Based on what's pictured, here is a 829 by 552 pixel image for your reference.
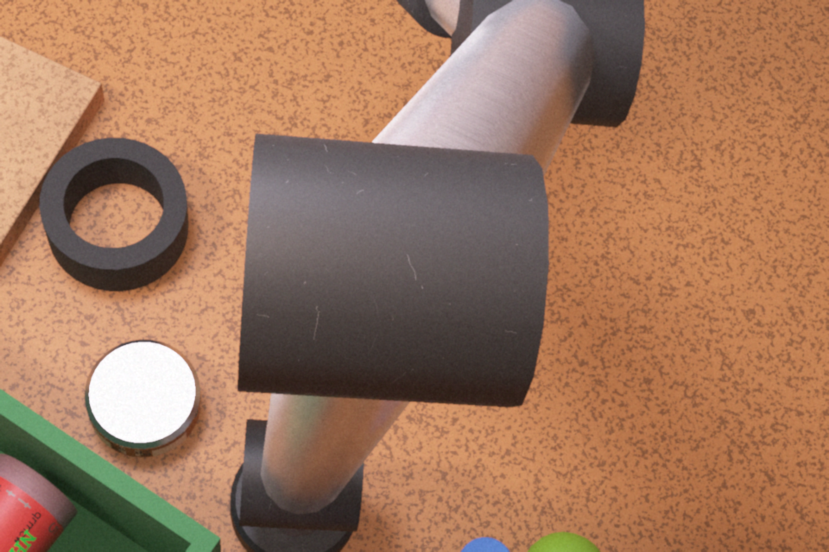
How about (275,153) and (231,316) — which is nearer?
(275,153)

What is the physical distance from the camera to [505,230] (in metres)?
0.367

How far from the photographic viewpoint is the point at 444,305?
363 mm

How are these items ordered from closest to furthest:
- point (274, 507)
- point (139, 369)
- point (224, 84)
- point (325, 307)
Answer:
point (325, 307) → point (274, 507) → point (139, 369) → point (224, 84)

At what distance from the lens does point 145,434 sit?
1.021 meters

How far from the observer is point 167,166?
1.086 m

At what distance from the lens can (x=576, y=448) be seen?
1095mm

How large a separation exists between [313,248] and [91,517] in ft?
2.376

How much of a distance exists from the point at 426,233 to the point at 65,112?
0.807m

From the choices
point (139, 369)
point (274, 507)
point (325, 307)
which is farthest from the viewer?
point (139, 369)

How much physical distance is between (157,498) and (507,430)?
1.060 ft

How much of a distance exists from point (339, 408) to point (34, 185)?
0.681 meters

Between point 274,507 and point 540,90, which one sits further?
point 274,507

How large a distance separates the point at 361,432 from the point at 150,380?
21.20 inches

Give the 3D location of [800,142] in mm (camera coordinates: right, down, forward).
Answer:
(340, -117, 1222)

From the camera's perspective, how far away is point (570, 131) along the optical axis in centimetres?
119.7

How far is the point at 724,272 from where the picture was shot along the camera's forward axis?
1.167 meters

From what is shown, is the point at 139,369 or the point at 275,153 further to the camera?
the point at 139,369

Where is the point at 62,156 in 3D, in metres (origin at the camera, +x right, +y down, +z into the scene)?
(-0.273, -0.093, 1.078)

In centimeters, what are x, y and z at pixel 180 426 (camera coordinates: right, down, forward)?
(-17.3, 11.1, 102.6)

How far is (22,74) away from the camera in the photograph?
1118mm

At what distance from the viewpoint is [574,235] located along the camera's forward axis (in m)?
1.162

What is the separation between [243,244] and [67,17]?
254 mm
